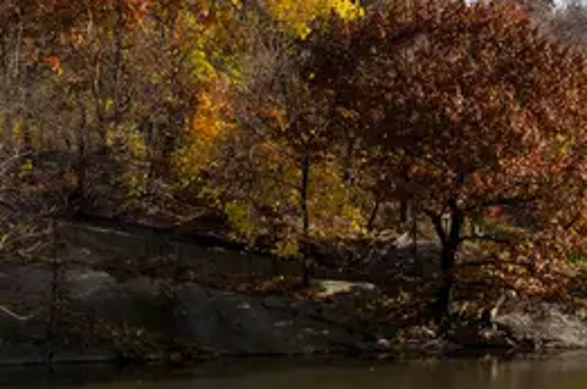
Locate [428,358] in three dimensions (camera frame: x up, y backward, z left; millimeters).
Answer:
(-3067, -22798, -2520)

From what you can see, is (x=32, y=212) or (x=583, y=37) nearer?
(x=32, y=212)

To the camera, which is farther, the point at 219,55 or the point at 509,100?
the point at 219,55

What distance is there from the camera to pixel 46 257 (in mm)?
22845

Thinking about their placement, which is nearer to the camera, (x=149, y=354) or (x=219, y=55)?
(x=149, y=354)

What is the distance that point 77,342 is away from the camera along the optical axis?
22226 millimetres

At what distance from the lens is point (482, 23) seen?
930 inches

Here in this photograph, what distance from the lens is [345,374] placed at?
21100mm

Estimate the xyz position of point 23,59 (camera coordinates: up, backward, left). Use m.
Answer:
(2.82, -26.06, 5.60)

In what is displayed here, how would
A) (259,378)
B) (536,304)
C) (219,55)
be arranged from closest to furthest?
(259,378) < (536,304) < (219,55)

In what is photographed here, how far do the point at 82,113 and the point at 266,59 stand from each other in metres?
3.97

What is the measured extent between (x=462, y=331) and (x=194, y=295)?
17.2 ft

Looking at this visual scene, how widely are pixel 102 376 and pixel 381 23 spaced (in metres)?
8.75

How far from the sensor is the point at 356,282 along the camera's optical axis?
25.2 m

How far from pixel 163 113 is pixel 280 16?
11.7 ft

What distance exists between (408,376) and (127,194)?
8253mm

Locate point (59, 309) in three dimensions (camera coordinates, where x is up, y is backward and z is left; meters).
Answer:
(-2.04, -22.26, 4.14)

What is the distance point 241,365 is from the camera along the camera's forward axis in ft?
72.3

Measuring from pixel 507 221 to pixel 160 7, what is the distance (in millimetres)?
10187

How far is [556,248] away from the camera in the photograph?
23.2 meters

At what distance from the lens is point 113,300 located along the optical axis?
75.1 feet

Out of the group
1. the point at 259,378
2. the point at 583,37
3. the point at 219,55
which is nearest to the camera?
the point at 259,378

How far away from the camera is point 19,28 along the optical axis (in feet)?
85.5
